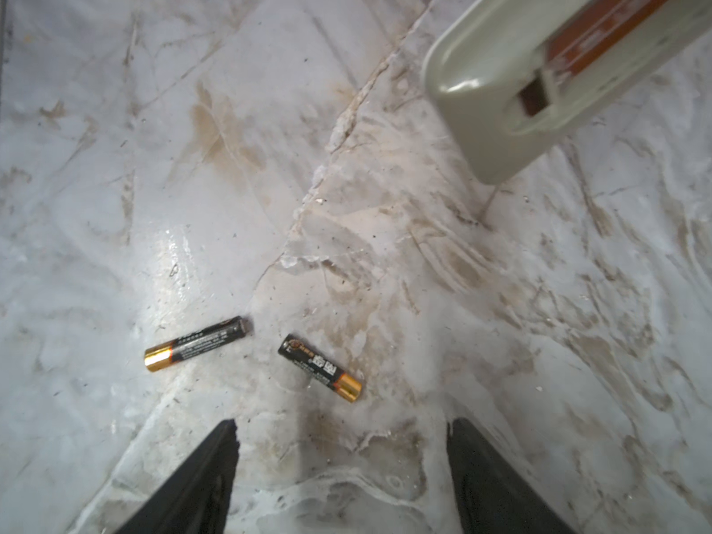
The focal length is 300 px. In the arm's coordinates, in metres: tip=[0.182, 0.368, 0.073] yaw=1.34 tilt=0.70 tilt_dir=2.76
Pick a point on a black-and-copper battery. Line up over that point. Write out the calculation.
Black-and-copper battery: pixel (325, 371)
Where the gripper would land: (325, 399)
Gap right in the image: about -0.001 m
Gap up in the image: about 0.014 m
Image right, in the arm's axes = (cos(yaw), sin(yaw)) = (cos(1.34), sin(1.34)) = (0.229, 0.973)
Image up, in the arm's axes = (-sin(yaw), cos(yaw)) = (-0.973, 0.229)
Move = gap right * image right + gap up * image up = -0.001 * (0.229, 0.973) + 0.014 * (-0.973, 0.229) = (-0.014, 0.002) m
Goal = tip + move = (0.182, 0.368) + (-0.014, 0.002) = (0.168, 0.370) m
Distance to move = sqrt((-0.014)^2 + 0.002^2) = 0.014 m
Lined up to begin with (within 0.02 m)? 0.014 < 0.02, so yes
